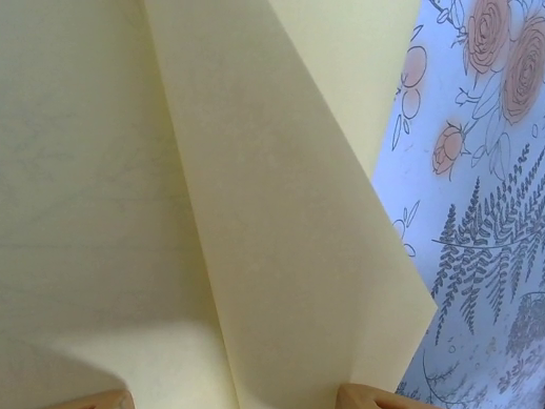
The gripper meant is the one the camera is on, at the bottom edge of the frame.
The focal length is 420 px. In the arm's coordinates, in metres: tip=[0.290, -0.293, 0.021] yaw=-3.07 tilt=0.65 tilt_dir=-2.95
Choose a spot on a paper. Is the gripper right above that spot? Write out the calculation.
Paper: pixel (156, 210)
Going straight down, the gripper lands at: (198, 375)
Error right in the image: about -0.009 m
Error up in the image: about 0.045 m
Image right, in the arm's axes = (cos(yaw), sin(yaw)) = (cos(-3.07), sin(-3.07)) = (-0.997, -0.072)
Image up, in the arm's axes = (-sin(yaw), cos(yaw)) = (0.072, -0.997)
Move = error right * image right + error up * image up = -0.009 * (-0.997, -0.072) + 0.045 * (0.072, -0.997) = (0.012, -0.044) m
New position = tip + move = (0.290, -0.293) + (0.012, -0.044) = (0.302, -0.337) m
Length of the move = sqrt(0.012^2 + (-0.044)^2) = 0.046 m
Lined up (within 0.02 m)? 0.046 >= 0.02, so no
